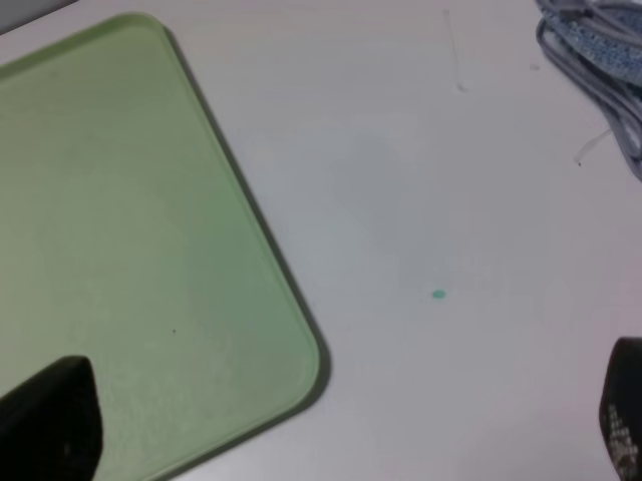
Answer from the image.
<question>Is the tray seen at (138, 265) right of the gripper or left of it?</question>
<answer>Left!</answer>
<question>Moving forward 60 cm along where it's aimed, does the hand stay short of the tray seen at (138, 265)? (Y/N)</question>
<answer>N</answer>
